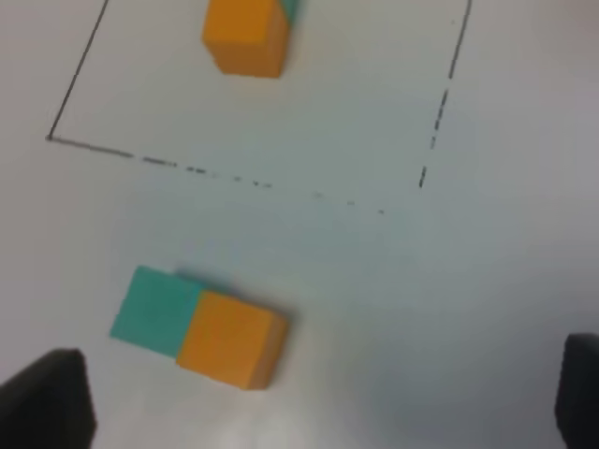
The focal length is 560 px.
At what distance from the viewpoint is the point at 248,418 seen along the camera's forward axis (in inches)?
12.38

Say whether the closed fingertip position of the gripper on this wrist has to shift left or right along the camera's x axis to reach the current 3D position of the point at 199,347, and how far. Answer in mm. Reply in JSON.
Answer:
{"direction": "left", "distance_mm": 54}

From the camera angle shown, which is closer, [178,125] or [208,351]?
[208,351]

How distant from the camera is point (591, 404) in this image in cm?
10.7

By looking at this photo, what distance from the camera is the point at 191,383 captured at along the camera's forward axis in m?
0.324

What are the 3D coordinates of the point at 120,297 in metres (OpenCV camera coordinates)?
(-0.109, 0.043, 0.348)

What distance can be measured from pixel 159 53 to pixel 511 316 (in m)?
0.289

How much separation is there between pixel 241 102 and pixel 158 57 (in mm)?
75

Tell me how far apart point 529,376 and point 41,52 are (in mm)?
390

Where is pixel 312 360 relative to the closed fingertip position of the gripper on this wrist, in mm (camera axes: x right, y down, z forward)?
(4, 44, 199)

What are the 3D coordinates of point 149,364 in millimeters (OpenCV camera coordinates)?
(-86, 79, 329)

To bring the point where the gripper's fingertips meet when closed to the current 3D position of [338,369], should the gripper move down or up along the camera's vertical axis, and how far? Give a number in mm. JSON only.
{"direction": "down", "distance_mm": 48}

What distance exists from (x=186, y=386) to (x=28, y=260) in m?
0.136

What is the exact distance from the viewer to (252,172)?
1.183 feet

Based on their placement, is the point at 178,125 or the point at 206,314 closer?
the point at 206,314

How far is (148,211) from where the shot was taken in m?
0.364

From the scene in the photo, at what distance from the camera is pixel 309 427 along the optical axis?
0.308 m

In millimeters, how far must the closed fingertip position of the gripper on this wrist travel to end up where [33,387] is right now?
55

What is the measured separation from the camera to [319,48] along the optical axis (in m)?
0.379

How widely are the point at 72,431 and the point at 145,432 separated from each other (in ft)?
0.742

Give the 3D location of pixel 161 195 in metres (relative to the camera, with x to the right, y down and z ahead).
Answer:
(-0.088, -0.021, 0.367)

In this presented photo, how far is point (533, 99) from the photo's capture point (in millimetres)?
339

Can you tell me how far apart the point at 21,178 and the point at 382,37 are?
0.851 feet

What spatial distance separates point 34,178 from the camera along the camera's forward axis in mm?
385
